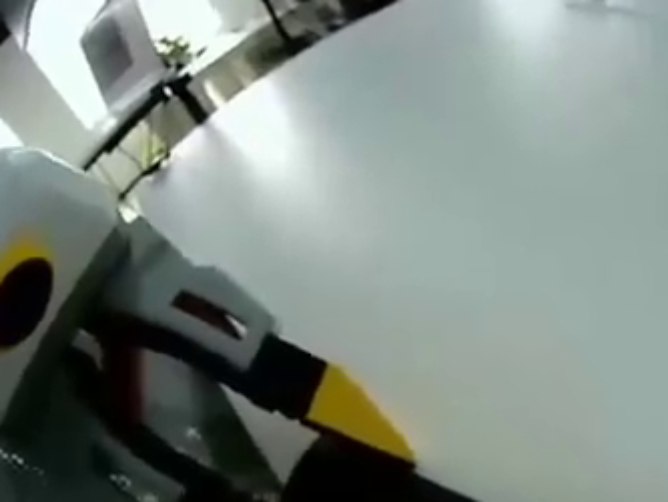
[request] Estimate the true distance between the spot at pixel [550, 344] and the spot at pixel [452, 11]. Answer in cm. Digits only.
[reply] 61.4
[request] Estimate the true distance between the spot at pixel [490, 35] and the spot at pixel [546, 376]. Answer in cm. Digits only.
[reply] 43.4
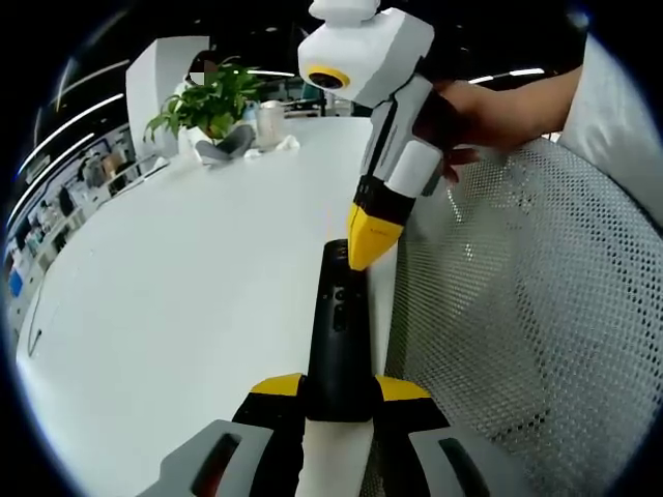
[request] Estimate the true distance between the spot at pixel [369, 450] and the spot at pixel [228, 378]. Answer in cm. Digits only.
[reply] 10.0
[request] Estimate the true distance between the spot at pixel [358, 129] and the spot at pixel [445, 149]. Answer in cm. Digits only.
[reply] 81.5
